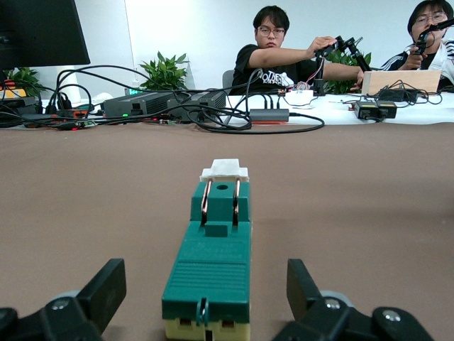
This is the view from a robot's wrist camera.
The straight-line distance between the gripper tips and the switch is 1.5 centimetres.
